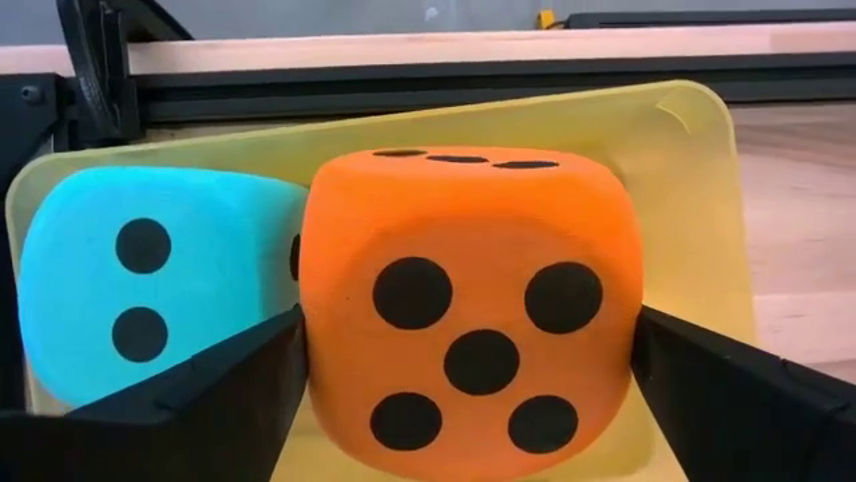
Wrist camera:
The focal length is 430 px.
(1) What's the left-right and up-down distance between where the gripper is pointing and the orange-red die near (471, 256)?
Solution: 0.2 cm to the left; 2.3 cm up
